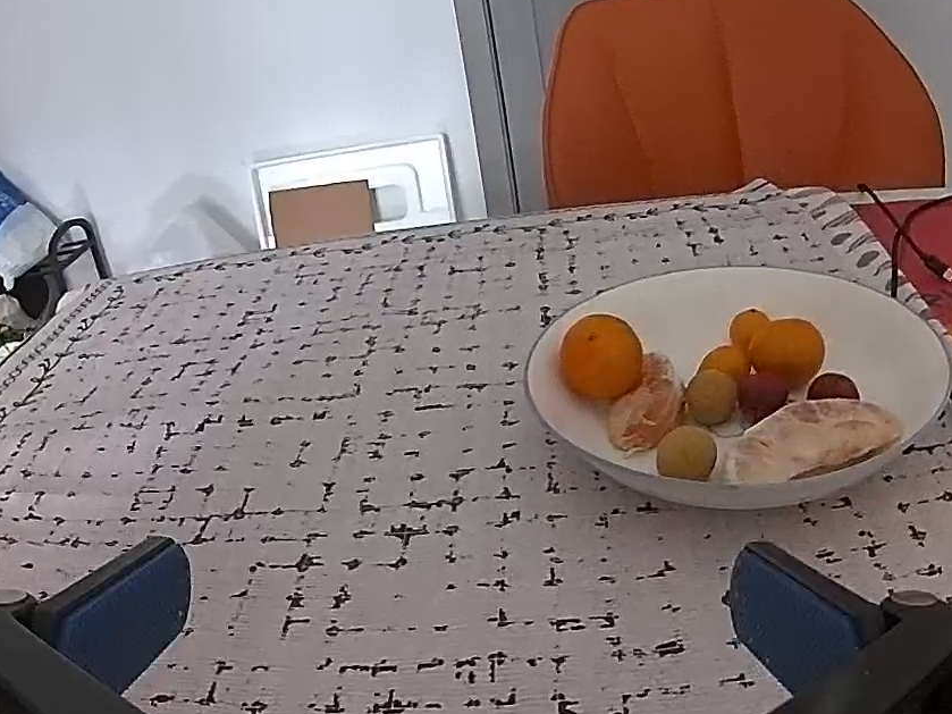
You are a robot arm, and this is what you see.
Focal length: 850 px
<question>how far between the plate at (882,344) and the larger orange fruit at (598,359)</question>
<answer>approximately 6.0 inches</answer>
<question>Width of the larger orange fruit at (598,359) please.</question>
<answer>approximately 1.6 inches</answer>
